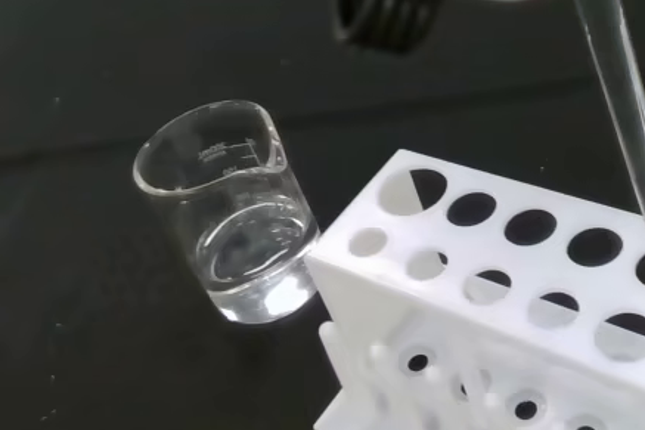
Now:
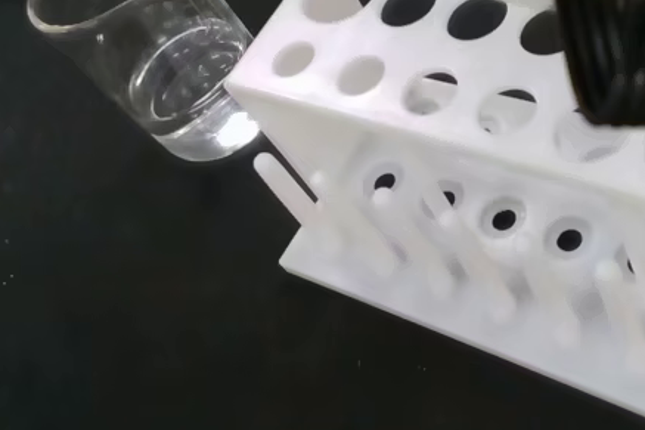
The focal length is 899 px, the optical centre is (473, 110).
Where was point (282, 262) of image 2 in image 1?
[316, 427]
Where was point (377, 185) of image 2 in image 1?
[410, 364]
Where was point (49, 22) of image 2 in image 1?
[150, 184]
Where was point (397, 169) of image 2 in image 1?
[431, 351]
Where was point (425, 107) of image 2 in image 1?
[479, 297]
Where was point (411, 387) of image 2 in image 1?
out of view
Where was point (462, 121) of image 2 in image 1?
[514, 314]
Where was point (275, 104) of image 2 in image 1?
[347, 279]
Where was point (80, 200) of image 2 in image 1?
[129, 347]
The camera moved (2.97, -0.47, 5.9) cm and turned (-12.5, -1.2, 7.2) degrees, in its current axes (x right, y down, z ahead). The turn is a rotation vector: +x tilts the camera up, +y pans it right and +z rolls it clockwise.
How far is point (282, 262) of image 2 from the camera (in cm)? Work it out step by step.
In image 1: (316, 427)
Lens distortion: small
With the camera's turn undone = (316, 427) rotated by (12.5, 1.2, -7.2) degrees = (370, 234)
Parallax in x = 370 - 282 = 88 px
Pixels from centre = 370 - 473 = -103 px
Depth = (focal length * move right - pixels from centre * move ahead) / parallax = (899 * 2.97 - (-103) * 5.9) / 88 = (2670.03 - (-607.7)) / 88 = 3277.73 / 88 = 37.2 cm
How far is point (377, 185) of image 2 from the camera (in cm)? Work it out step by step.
In image 1: (410, 364)
Lens distortion: small
With the camera's turn undone = (410, 364) rotated by (12.5, 1.2, -7.2) degrees = (450, 166)
Parallax in x = 450 - 377 = 73 px
Pixels from centre = 450 - 473 = -23 px
Depth = (focal length * move right - pixels from centre * move ahead) / parallax = (899 * 2.97 - (-23) * 5.9) / 73 = (2670.03 - (-135.7)) / 73 = 2805.73 / 73 = 38.4 cm
